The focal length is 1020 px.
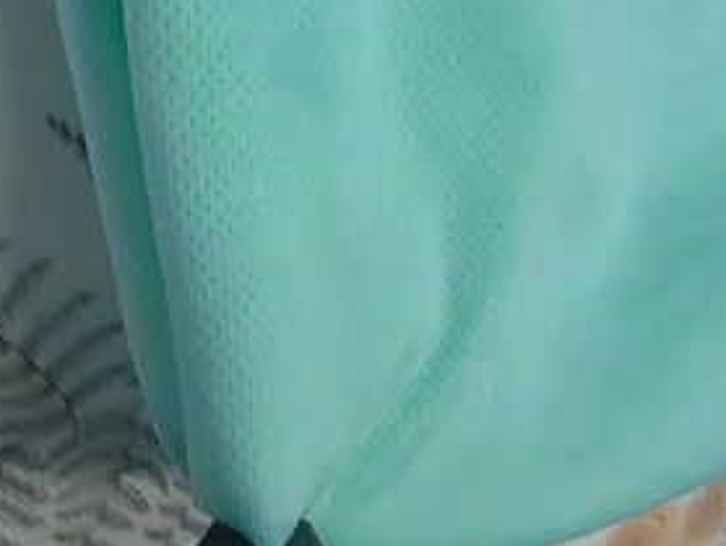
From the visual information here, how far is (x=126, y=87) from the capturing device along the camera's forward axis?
0.436ft

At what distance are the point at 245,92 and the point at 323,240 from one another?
2.3 centimetres

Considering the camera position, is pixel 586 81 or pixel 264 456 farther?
pixel 586 81

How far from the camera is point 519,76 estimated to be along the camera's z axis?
0.571ft

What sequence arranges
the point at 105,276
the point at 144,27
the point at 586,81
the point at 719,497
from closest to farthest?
the point at 144,27 < the point at 105,276 < the point at 586,81 < the point at 719,497

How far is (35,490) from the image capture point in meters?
0.162

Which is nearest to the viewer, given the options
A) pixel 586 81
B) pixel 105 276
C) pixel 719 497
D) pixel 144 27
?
pixel 144 27

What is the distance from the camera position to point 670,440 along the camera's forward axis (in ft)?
0.681

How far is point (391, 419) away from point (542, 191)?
1.97 inches

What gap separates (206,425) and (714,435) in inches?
5.00

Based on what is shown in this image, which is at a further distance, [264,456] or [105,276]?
[105,276]

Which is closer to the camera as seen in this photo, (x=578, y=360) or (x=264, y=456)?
(x=264, y=456)

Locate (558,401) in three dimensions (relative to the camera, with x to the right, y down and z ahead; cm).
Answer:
(3.6, 2.4, 19.0)

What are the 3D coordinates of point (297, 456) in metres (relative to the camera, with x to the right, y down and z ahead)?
(-0.009, 0.025, 0.136)

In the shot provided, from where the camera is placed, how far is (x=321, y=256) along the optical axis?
144 mm

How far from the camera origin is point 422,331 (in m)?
0.162

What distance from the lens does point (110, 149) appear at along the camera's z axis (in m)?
0.135

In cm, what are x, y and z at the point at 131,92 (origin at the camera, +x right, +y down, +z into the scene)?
(-3.0, -2.3, 13.3)

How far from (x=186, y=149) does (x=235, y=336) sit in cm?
2.4

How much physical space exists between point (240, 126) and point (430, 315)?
4.7cm

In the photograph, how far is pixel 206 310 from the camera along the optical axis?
0.130 meters

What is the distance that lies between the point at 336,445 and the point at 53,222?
54mm

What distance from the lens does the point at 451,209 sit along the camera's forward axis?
0.551 ft
